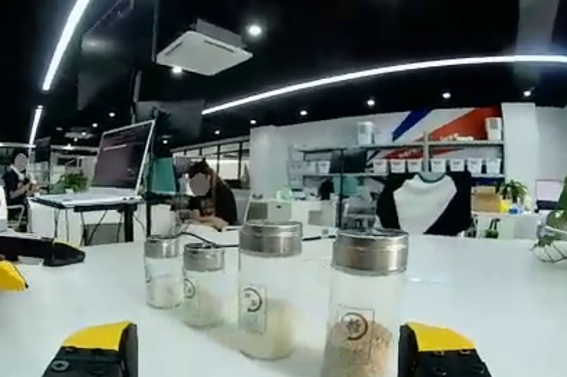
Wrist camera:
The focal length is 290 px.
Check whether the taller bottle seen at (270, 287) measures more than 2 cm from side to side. Yep.
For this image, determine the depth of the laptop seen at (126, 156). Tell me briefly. Roughly 85.4 cm from the viewpoint.
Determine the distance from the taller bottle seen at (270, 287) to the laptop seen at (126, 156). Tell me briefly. Looks like 80.5 cm.
